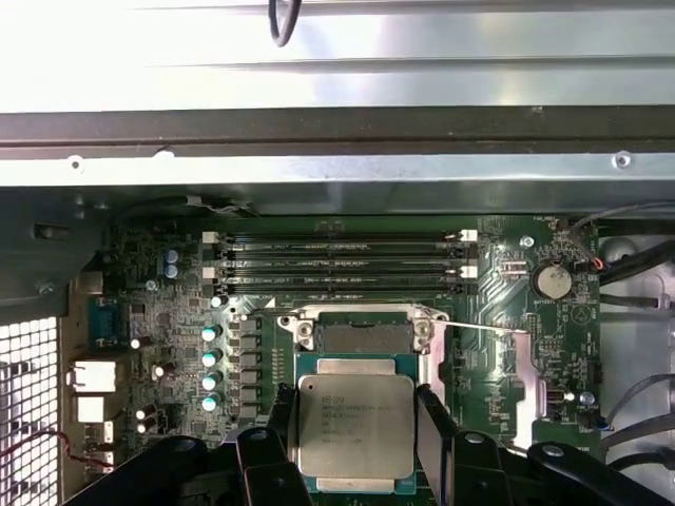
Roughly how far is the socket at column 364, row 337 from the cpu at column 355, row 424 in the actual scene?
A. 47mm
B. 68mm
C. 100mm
C.
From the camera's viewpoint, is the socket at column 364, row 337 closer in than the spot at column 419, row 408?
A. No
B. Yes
A.
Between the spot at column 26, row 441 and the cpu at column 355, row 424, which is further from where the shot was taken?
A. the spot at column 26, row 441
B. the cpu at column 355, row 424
A.
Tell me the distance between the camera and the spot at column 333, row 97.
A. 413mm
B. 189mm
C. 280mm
C.
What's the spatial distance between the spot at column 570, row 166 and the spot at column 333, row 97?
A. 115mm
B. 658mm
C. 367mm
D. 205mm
D.
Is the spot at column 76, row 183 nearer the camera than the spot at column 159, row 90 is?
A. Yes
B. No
A.
